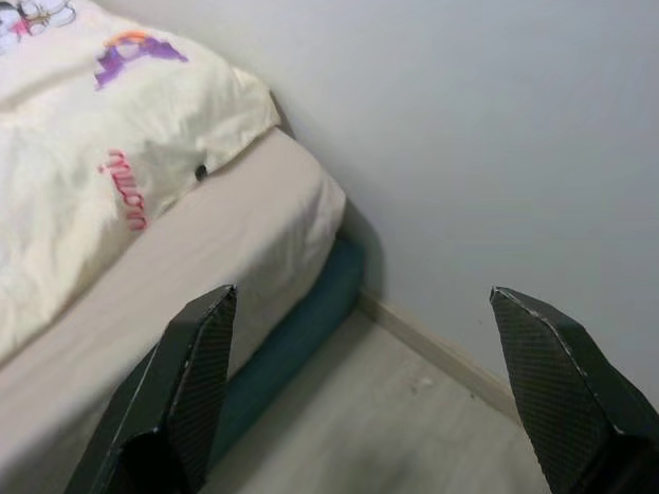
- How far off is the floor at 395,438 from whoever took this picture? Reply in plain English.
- The depth of the floor at 395,438 is 75.7cm.
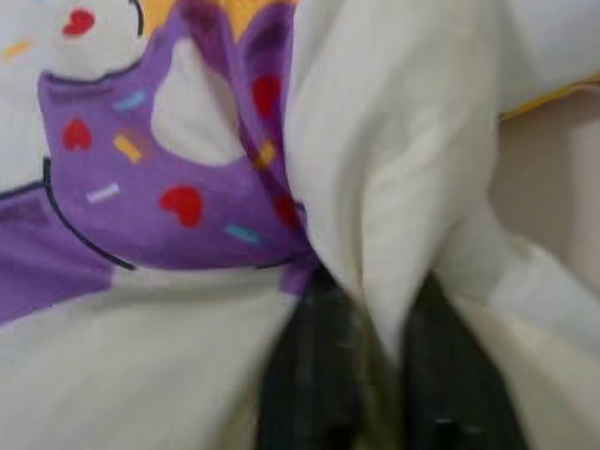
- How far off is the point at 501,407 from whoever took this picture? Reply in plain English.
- The depth of the point at 501,407 is 6.9cm.
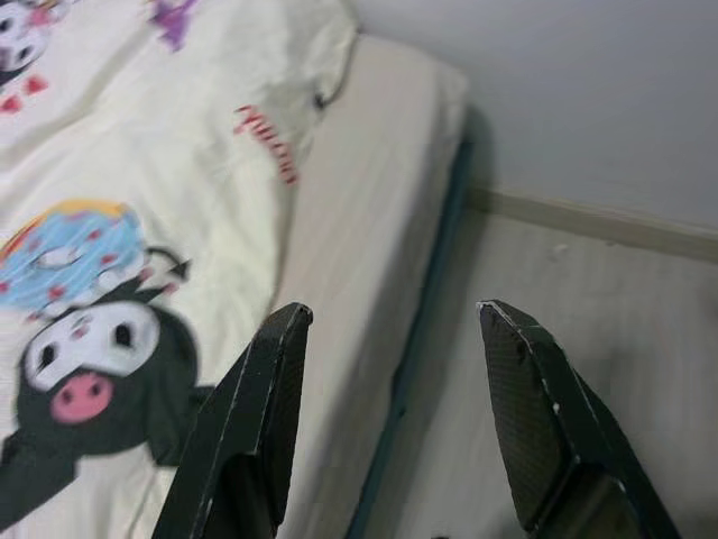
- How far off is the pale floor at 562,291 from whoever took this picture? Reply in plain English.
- The depth of the pale floor at 562,291 is 82.0cm.
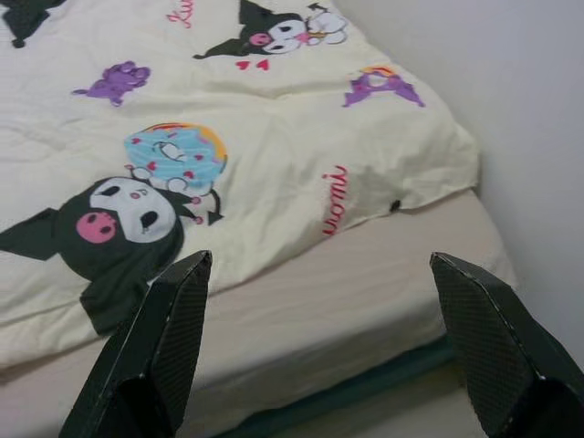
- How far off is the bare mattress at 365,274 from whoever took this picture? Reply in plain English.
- The depth of the bare mattress at 365,274 is 47.1cm.
